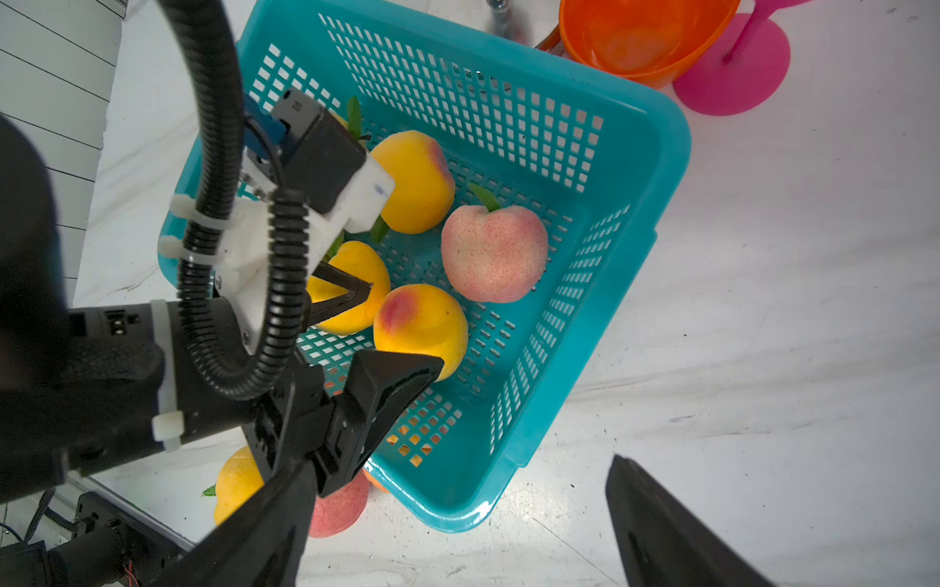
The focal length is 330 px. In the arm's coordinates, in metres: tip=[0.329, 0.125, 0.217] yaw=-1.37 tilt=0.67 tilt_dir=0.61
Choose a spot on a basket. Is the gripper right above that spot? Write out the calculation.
Basket: at (575, 143)
Where the gripper would land: (513, 413)
Gap right in the picture ≈ 0.041 m
Gap up in the picture ≈ 0.161 m
Picture right, in the arm's axes = (cos(yaw), sin(yaw)) = (cos(-1.37), sin(-1.37)) = (0.199, -0.980)
Picture up, in the arm's axes = (-sin(yaw), cos(yaw)) = (0.980, 0.199)
Move = gap right × picture right + gap up × picture up = 0.041 × (0.199, -0.980) + 0.161 × (0.980, 0.199) = (0.166, -0.008) m
New position = tip + move = (0.329, 0.125) + (0.166, -0.008) = (0.495, 0.117) m
Length of the move = √(0.166² + (-0.008)²) = 0.166 m
Lined up (within 0.02 m)? 0.166 ≥ 0.02, so no
